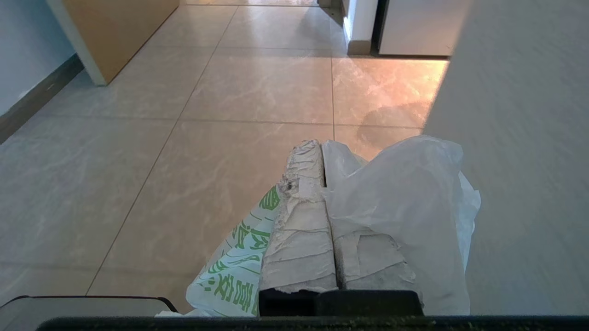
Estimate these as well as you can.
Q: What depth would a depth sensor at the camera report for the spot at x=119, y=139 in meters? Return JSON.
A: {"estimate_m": 1.106}
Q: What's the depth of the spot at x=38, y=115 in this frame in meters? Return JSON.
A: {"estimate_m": 1.210}
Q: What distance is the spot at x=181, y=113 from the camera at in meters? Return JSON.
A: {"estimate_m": 1.213}
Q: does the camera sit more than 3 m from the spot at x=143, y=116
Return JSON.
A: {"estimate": false}
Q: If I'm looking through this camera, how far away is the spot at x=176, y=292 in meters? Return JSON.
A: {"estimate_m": 0.725}
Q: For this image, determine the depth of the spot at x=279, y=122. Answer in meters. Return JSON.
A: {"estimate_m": 1.165}
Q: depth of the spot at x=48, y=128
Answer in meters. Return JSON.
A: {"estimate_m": 1.155}
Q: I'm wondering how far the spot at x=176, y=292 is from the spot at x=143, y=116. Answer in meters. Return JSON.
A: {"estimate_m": 0.764}
